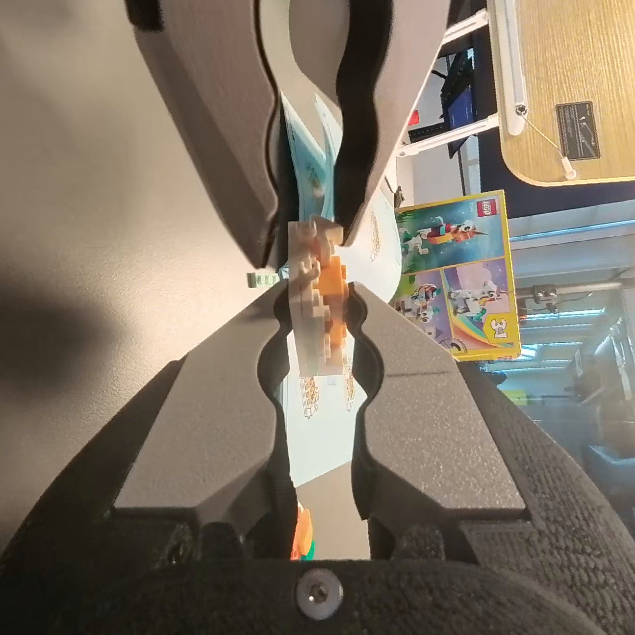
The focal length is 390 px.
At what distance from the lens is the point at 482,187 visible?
6.539ft

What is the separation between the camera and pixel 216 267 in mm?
180

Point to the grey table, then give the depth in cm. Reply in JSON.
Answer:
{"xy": [56, 154], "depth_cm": 11.5}

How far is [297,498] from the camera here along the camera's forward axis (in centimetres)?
21.8

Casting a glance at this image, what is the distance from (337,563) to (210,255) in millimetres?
147

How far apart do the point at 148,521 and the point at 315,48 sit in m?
0.13

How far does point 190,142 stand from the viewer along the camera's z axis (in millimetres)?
89

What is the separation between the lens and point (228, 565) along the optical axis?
0.174ft

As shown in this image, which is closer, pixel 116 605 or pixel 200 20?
pixel 116 605

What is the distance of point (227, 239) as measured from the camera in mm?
189

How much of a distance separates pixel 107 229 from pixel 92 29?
6.6cm

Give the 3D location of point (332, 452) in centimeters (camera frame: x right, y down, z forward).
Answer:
(1.0, 9.6, 28.2)

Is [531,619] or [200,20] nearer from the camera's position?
[531,619]

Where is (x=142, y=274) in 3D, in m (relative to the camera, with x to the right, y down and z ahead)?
(-0.062, -0.016, 0.141)

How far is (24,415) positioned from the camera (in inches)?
3.99

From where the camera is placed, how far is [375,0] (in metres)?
0.09

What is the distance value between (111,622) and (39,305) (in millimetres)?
87
